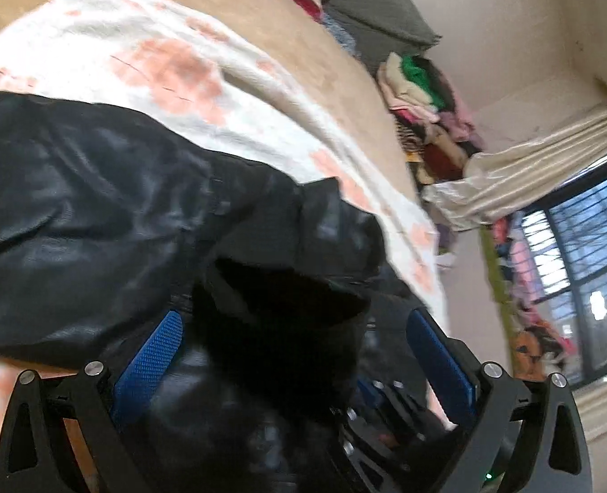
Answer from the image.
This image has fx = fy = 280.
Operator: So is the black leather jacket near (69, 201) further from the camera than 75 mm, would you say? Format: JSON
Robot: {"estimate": true}
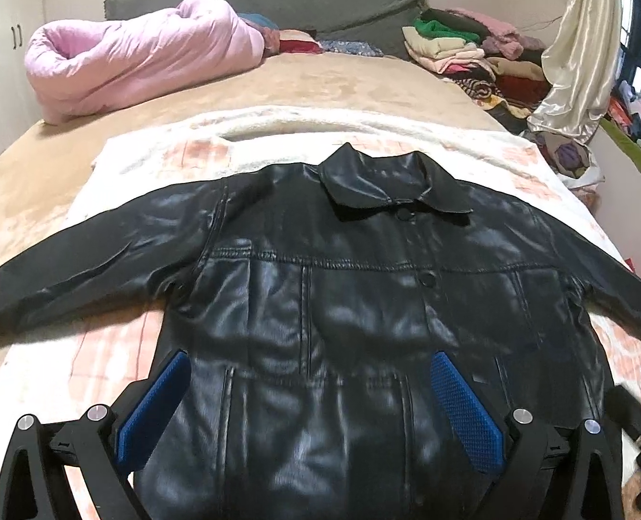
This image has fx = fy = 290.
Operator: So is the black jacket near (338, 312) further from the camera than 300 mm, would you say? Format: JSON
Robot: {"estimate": false}
